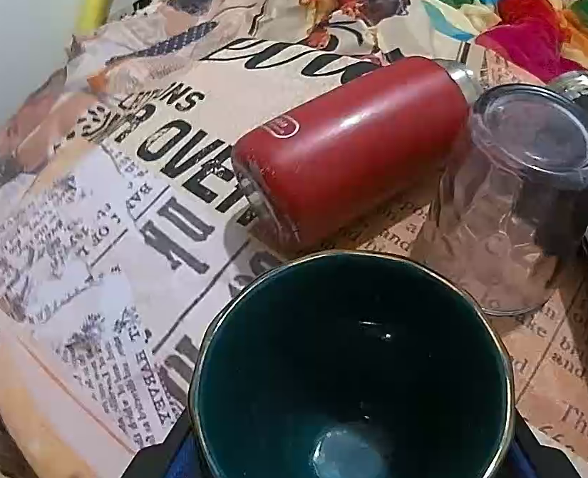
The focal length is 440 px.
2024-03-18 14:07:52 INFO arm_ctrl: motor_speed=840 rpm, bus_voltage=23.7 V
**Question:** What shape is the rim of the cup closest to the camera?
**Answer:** Round

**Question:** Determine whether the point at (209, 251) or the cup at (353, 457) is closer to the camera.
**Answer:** The cup at (353, 457).

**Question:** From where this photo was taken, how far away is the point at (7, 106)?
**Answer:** About 1019 millimetres.

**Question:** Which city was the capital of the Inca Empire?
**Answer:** The capital of the Inca Empire was Cusco.

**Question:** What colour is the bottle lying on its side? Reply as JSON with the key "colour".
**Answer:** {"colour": "red"}

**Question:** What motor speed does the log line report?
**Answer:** 840 rpm

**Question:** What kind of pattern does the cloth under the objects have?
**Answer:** Newspaper-style printed text

